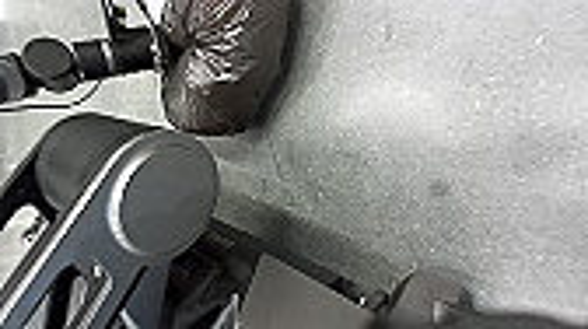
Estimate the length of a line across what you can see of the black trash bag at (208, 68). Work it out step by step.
Physical size ≈ 17.3 cm
Edge pixels: (166, 68), (278, 68)
Apparent size = 278 - 166 = 112 px
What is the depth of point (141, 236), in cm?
28.0
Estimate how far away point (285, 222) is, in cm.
55.8
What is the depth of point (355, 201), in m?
0.473
